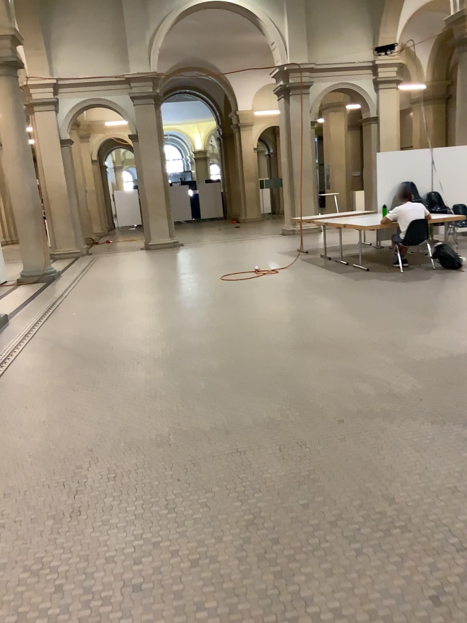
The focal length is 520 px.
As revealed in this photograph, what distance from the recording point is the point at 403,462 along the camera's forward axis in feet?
8.95

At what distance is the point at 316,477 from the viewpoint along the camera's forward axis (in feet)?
8.77

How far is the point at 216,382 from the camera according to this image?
4.08 meters

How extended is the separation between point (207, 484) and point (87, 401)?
1.59 meters

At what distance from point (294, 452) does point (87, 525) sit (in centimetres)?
116

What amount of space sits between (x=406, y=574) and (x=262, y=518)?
67 centimetres

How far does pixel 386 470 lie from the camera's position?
2.68 m

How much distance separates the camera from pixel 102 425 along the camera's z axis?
349 centimetres

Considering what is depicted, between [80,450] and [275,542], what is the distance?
1481mm

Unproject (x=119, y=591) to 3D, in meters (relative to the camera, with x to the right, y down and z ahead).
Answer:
(-0.44, 1.12, 2.02)

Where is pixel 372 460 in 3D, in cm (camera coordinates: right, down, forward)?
(75, 84, 278)

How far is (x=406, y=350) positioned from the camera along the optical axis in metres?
4.39

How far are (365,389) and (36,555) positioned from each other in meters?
2.37

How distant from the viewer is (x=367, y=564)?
204cm

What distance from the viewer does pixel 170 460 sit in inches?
117

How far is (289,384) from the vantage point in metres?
3.91

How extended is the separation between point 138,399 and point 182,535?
168 cm

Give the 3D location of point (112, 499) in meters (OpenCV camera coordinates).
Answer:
(-0.61, 0.99, 2.63)
